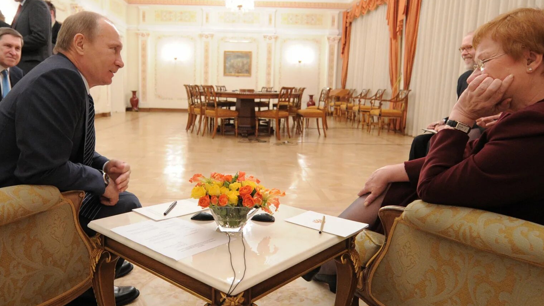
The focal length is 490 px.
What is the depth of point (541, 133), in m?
1.063
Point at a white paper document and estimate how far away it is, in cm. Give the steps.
Position in the image: (173, 237)
Opposite edges: (112, 232), (227, 240)
Apparent size = √((227 − 112)² + (240 − 232)²) = 115 px
True size ≈ 29.0 cm
Distance = focal length × true size ÷ apparent size = 490 × 29.0 ÷ 115 = 123.6 cm
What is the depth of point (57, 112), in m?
1.350
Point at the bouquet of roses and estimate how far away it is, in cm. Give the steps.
Position in the image: (234, 192)
Opposite edges: (191, 182), (282, 195)
Apparent size = √((282 − 191)² + (195 − 182)²) = 92 px
True size ≈ 23.3 cm
Distance = focal length × true size ÷ apparent size = 490 × 23.3 ÷ 92 = 124.1 cm
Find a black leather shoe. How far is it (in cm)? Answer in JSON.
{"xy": [92, 300], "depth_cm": 164.8}
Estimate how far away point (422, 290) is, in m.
1.185
